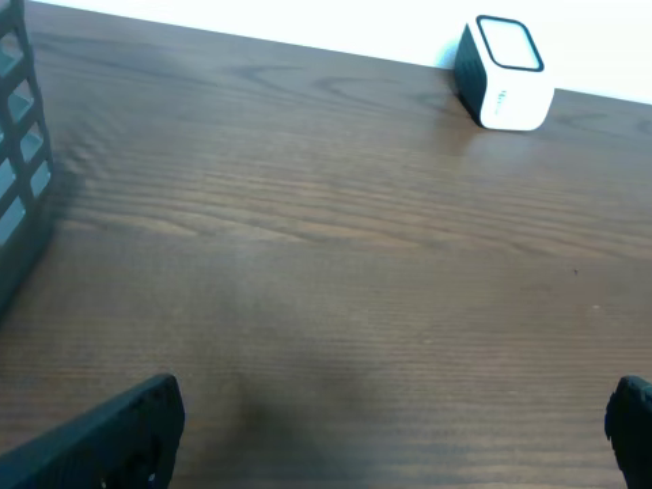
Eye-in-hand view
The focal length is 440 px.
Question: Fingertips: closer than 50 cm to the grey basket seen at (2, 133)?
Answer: Yes.

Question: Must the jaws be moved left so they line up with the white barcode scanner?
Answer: No.

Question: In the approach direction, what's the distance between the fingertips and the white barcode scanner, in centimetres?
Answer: Approximately 42.3 cm.

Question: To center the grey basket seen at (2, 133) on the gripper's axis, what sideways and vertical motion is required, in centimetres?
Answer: Left: 17.3 cm, up: 3.2 cm.

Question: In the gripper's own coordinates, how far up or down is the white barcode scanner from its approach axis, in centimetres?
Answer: Up: 2.4 cm.

